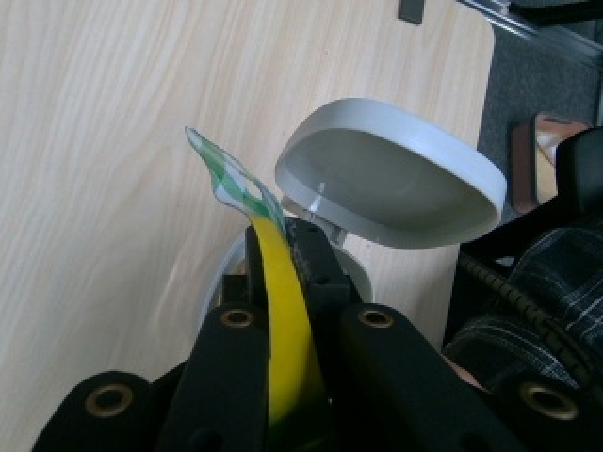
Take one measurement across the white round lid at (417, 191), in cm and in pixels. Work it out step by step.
Real span ~ 7.3 cm
Edge pixels: (296, 130), (491, 228)
Span in the image = sqrt((491 - 296)**2 + (228 - 130)**2) = 218 px
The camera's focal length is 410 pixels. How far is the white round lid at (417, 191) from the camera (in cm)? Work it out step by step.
Depth = focal length * real span / span in the image = 410 * 7.3 / 218 = 13.7 cm
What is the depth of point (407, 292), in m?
0.31
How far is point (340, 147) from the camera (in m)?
0.14
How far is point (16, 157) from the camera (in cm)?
26.8
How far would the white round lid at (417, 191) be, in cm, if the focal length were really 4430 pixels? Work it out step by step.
Depth = focal length * real span / span in the image = 4430 * 7.3 / 218 = 148.3 cm
